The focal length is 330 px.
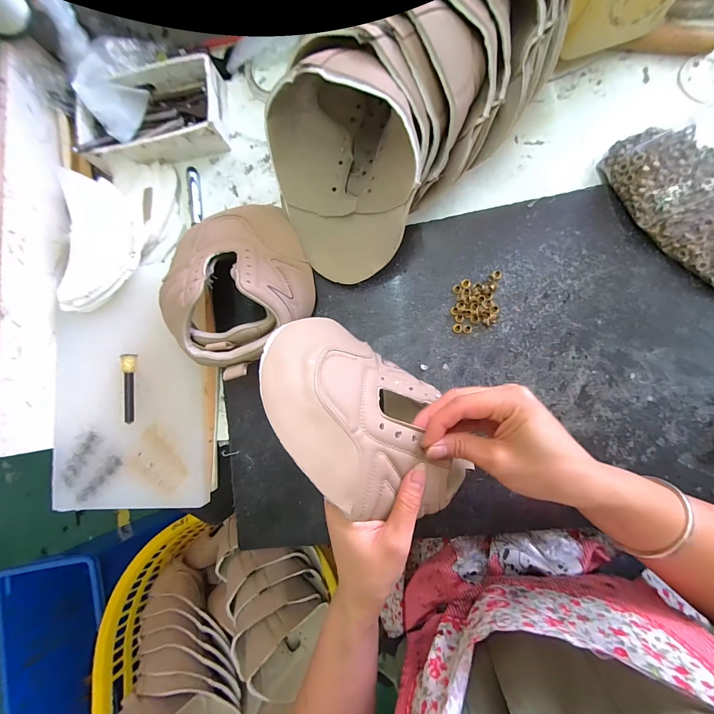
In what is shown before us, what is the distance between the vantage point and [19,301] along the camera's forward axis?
1.286 ft

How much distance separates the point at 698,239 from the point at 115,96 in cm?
67.2

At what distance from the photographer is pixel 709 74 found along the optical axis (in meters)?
0.359

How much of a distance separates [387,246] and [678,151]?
1.007ft

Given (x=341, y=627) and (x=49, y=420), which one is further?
(x=49, y=420)

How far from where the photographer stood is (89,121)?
428 mm

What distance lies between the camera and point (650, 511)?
0.712 ft

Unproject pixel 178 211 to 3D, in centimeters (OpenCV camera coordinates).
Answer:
(-23.4, -19.0, 43.6)

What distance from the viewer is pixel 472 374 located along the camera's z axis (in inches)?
14.14

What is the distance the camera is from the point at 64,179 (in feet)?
1.305

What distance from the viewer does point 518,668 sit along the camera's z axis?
20.5 cm

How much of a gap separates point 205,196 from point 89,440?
0.343 meters

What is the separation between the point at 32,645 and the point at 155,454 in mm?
871

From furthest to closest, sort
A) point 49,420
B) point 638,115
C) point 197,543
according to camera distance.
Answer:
point 197,543, point 49,420, point 638,115

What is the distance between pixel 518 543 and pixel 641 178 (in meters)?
0.386

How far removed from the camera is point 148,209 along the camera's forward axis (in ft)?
1.375

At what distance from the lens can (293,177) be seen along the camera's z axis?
366mm

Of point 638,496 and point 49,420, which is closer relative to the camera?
point 638,496

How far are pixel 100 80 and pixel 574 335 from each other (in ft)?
2.087

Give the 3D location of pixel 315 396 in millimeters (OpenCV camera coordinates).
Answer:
(-27, 26, 221)

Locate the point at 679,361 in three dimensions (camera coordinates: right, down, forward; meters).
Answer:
(0.319, 0.004, 0.329)

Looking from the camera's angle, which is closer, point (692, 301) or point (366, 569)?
point (366, 569)

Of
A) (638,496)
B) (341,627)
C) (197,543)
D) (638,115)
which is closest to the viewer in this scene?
(638,496)
